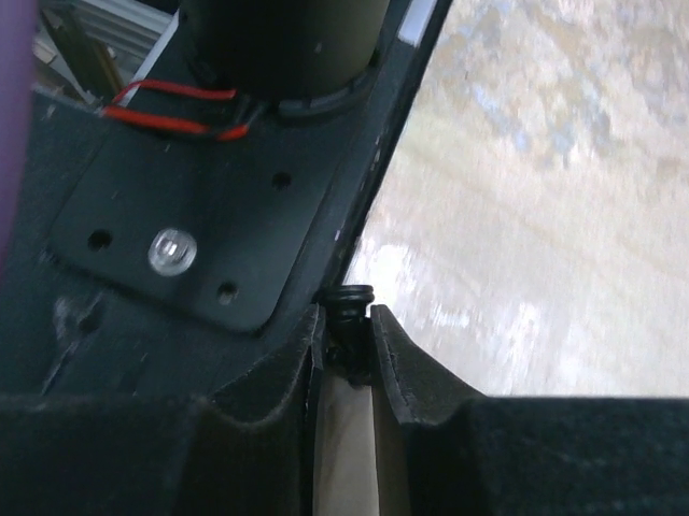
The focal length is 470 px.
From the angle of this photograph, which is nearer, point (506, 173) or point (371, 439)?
point (371, 439)

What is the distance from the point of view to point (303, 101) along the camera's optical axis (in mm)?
154

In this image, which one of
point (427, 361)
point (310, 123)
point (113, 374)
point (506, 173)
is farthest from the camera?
point (506, 173)

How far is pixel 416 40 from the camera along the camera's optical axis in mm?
189

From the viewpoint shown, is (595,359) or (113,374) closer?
(113,374)

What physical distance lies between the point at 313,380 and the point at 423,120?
121 millimetres

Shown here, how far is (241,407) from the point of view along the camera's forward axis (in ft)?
0.235

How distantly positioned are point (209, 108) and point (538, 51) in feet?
0.470

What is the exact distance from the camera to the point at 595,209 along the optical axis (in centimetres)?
18.2

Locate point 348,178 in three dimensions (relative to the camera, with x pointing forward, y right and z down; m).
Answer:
(0.163, 0.001, -0.027)

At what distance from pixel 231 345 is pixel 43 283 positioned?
0.057 meters

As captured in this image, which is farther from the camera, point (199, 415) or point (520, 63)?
point (520, 63)

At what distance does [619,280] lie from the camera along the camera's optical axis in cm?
17.4

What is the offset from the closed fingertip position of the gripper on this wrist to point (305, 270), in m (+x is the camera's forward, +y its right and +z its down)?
(0.001, -0.013, -0.014)

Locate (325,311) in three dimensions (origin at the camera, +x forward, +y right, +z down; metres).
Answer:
(0.138, -0.006, 0.016)

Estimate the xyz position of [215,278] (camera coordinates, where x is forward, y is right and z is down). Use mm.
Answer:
(141, -39, 6)

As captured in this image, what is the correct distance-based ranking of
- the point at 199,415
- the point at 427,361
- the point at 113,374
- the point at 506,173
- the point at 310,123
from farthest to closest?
the point at 506,173
the point at 310,123
the point at 113,374
the point at 427,361
the point at 199,415

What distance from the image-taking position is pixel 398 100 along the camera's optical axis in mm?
180

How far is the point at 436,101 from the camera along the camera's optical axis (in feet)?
0.610

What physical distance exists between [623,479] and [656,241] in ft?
0.608

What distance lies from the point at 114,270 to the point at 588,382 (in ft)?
0.521

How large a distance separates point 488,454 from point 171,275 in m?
0.123

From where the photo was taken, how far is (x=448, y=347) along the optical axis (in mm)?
156

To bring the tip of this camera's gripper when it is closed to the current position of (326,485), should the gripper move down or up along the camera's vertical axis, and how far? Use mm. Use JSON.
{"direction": "down", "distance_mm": 50}

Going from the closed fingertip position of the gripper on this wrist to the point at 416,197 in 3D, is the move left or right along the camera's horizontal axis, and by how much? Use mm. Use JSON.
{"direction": "right", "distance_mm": 25}

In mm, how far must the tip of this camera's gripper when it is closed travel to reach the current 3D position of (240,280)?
35

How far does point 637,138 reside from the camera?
0.642 feet
